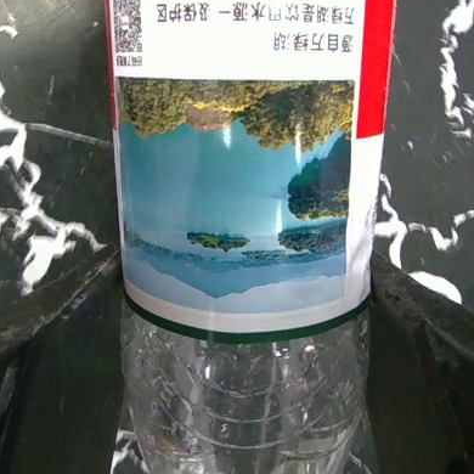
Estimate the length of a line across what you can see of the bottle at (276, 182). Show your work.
Physical size ≈ 5.3 cm
Opposite edges: (118, 182), (378, 182)
Size in pixels = 378 − 118 = 260 px
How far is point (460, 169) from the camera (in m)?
0.203
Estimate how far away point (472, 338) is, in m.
0.079
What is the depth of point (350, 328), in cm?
11.0
